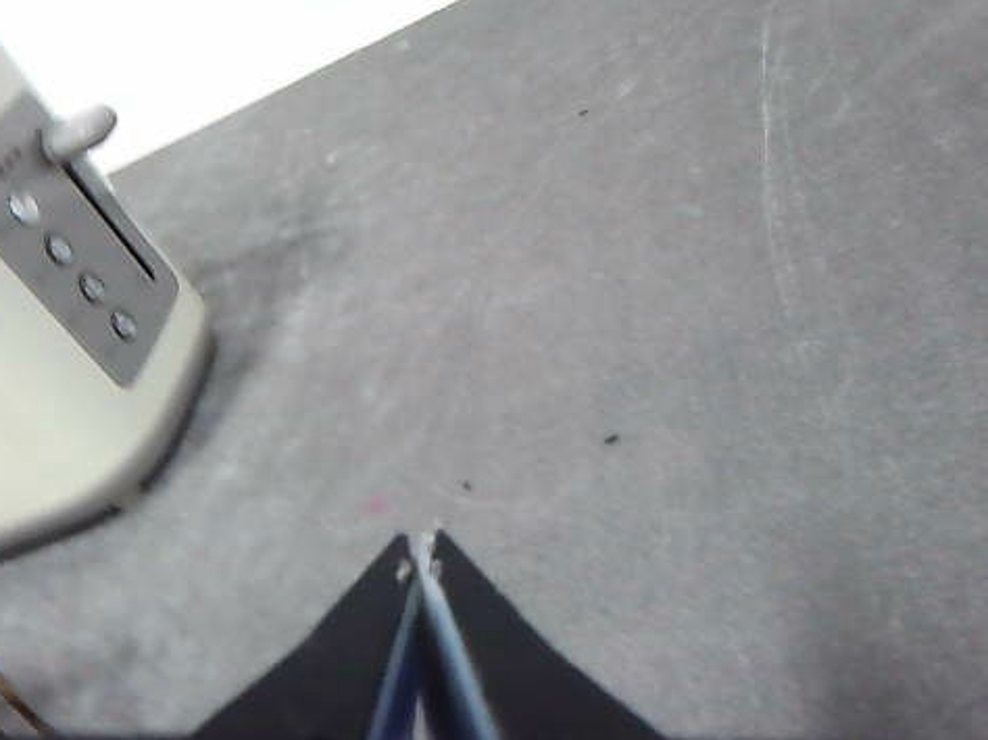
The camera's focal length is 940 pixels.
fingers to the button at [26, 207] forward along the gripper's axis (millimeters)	269
